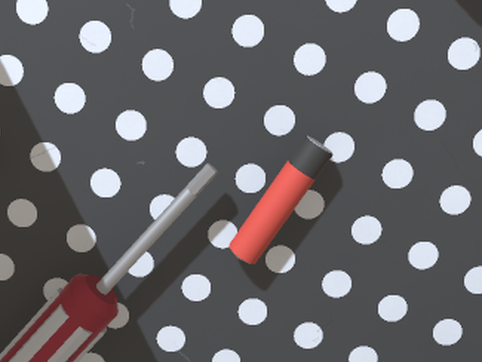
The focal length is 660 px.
Question: The battery located at <281, 199>: how far in front of the fingers, along the direction the hand points (inches)? Roughly is fine.
Answer: I'd say 4 inches.

Question: The screwdriver located at <55, 340>: how far in front of the fingers, along the direction the hand points (inches)? Roughly is fine.
Answer: I'd say 4 inches.

Question: lateral delta fingertips to the screwdriver located at <55, 340>
In inches, please. Roughly is fine.
Answer: I'd say 2 inches left.

